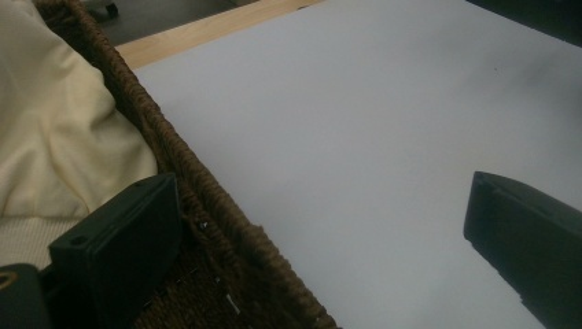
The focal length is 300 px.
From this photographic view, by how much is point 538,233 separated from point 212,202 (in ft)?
0.377

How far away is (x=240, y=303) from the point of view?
0.180m

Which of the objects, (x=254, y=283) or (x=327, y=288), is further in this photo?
(x=327, y=288)

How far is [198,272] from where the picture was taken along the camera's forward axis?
0.712 feet

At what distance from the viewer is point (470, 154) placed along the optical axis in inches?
12.44

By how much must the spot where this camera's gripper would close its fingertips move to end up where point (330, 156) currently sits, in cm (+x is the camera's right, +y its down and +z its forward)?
(2.9, -1.5, 18.5)

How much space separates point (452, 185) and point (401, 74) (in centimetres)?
17.8

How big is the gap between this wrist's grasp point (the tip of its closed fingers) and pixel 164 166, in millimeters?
119

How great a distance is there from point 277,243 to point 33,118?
176 mm

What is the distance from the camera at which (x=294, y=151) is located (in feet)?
0.984

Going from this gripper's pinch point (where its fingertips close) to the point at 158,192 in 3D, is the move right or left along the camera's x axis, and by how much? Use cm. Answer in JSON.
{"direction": "left", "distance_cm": 4.5}

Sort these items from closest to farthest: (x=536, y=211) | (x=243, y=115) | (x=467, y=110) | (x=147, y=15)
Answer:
(x=536, y=211)
(x=243, y=115)
(x=467, y=110)
(x=147, y=15)

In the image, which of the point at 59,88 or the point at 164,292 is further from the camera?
the point at 164,292

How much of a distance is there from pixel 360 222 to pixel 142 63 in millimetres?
350

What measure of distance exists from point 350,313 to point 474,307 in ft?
0.307

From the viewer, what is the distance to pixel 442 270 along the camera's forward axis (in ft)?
0.769

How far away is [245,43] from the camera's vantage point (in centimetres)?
41.4

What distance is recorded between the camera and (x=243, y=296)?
166 mm

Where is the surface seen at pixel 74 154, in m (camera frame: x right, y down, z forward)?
(-0.124, -0.006, 0.170)

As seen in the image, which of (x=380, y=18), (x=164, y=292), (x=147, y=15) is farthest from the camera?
(x=147, y=15)

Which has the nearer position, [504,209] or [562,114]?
[504,209]

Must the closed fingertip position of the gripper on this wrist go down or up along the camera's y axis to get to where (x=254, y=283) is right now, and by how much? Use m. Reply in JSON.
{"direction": "down", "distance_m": 0.047}

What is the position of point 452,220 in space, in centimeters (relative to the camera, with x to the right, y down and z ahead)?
(14.3, 4.9, 26.4)

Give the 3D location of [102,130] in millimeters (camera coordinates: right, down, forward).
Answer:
(-115, -21, 180)

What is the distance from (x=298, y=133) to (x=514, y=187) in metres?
0.246

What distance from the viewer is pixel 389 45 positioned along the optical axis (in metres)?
0.439

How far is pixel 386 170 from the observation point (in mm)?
293
